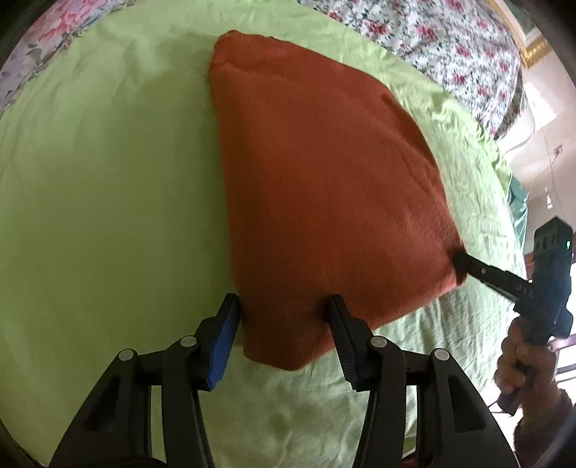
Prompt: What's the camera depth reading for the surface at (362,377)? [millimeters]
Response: Around 64 millimeters.

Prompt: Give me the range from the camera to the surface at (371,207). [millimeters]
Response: Depth: 152 millimeters.

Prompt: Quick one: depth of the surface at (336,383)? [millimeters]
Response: The depth is 141 millimeters.

